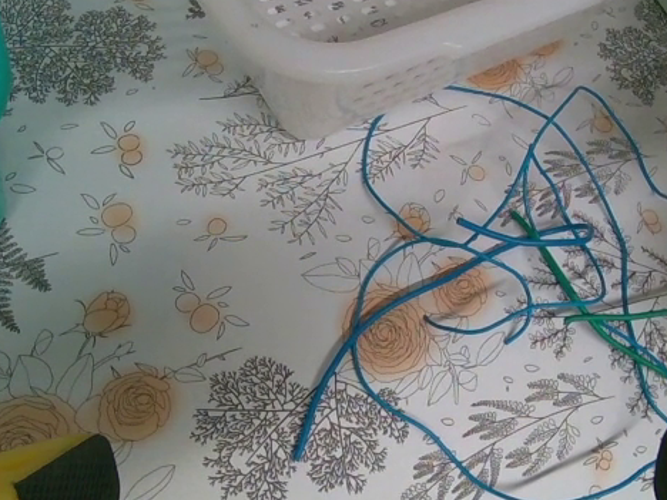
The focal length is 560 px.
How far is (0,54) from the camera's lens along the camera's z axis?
0.151 metres

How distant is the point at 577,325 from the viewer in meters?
0.257

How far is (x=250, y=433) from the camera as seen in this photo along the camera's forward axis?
0.728 ft

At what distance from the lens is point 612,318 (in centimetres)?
25.9

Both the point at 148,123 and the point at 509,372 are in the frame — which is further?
the point at 148,123

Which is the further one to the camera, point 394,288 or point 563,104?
point 563,104

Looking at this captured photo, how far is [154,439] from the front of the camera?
217 millimetres

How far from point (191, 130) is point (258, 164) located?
36 mm

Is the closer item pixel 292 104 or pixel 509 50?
pixel 292 104

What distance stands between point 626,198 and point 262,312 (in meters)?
0.202

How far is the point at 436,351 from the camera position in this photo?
0.244 metres

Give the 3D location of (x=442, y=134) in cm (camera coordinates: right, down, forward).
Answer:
(5.7, -6.1, 28.9)

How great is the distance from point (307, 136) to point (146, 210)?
0.081 metres

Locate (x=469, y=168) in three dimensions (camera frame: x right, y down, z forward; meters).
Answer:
(0.070, -0.042, 0.283)

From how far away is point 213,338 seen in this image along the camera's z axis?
0.235 meters

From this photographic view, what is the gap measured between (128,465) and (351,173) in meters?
0.158

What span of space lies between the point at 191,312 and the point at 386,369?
0.086 meters

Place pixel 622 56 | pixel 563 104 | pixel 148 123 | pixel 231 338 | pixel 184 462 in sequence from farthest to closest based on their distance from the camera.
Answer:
1. pixel 622 56
2. pixel 563 104
3. pixel 148 123
4. pixel 231 338
5. pixel 184 462

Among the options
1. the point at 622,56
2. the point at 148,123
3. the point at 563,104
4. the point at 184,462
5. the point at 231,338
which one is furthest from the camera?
the point at 622,56

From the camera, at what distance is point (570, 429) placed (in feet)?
0.779

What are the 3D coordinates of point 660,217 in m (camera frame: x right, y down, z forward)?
(0.177, -0.018, 0.287)

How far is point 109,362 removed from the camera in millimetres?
226

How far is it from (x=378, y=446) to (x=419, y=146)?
0.148 m
